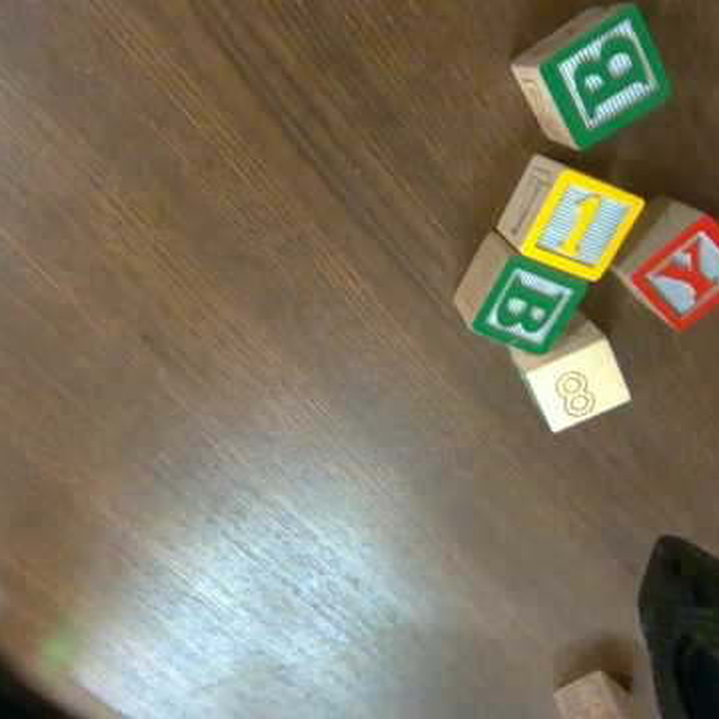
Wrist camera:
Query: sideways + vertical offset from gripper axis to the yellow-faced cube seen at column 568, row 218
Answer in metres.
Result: 0.092 metres to the right, 0.022 metres up
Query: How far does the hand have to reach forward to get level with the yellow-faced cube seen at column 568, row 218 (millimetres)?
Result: 137 millimetres
